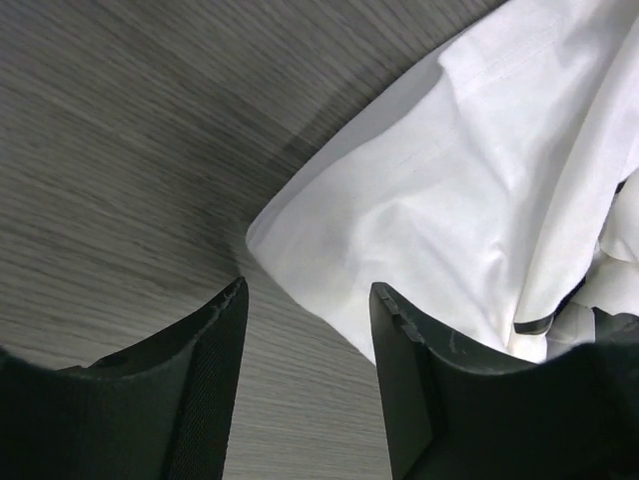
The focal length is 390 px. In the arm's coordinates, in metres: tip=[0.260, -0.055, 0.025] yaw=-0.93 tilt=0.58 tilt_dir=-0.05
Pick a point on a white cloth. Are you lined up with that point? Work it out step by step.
White cloth: at (462, 194)
Where the gripper would land: (298, 272)
Offset right in the image ~ 0.075 m
Offset up in the image ~ 0.027 m
Image right, in the arm's axes = (cos(yaw), sin(yaw)) = (cos(-0.93), sin(-0.93)) = (0.598, -0.802)
Image up, in the arm's axes = (-sin(yaw), cos(yaw)) = (0.802, 0.598)
Move = offset right * image right + offset up * image up = 0.075 * (0.598, -0.802) + 0.027 * (0.802, 0.598) = (0.067, -0.044) m
Target = tip + move = (0.260, -0.055) + (0.067, -0.044) = (0.327, -0.099) m
Distance to move = sqrt(0.067**2 + (-0.044)**2) = 0.080 m
Lined up (within 0.02 m)? 0.080 >= 0.02, so no
